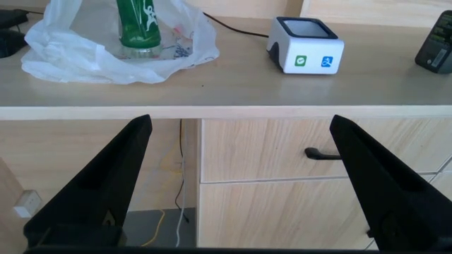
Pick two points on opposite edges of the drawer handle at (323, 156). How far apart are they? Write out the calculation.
Real span ≈ 5.4 cm
Edge pixels: (304, 151), (335, 160)
Apparent span = √((335 - 304)² + (160 - 151)²) = 32 px
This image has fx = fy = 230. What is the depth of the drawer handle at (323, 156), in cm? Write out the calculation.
Depth = focal length × real span / apparent span = 230 × 5.4 / 32 = 38.8 cm
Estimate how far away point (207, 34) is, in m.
0.376
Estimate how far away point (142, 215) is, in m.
1.095
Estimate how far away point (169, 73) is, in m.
0.286
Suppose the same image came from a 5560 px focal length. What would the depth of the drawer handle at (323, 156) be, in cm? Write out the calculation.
Depth = focal length × real span / apparent span = 5560 × 5.4 / 32 = 938.3 cm
